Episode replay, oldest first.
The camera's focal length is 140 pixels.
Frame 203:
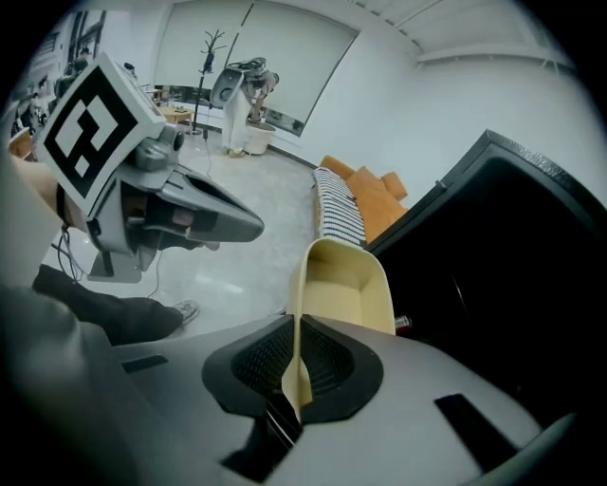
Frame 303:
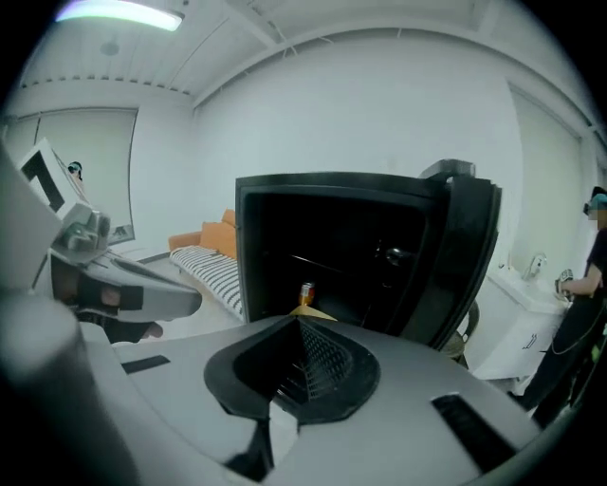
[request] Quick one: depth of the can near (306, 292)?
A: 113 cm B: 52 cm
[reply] B
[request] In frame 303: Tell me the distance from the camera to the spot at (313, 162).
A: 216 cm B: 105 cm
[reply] B
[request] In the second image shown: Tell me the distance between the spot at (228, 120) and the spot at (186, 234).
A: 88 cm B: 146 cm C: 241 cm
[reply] B
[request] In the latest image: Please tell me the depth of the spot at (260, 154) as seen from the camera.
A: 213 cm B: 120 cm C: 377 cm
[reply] B
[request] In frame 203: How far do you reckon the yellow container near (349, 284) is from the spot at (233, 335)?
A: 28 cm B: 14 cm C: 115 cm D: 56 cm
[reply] B
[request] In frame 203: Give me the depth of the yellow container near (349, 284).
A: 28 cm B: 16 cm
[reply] B
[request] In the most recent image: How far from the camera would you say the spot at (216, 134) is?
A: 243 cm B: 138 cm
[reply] B
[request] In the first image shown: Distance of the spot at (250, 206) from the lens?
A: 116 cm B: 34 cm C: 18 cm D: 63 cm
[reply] A
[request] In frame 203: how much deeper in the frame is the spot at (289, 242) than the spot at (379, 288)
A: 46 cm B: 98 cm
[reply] B
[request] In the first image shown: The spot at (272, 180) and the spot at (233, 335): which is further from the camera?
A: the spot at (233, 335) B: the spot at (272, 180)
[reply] B
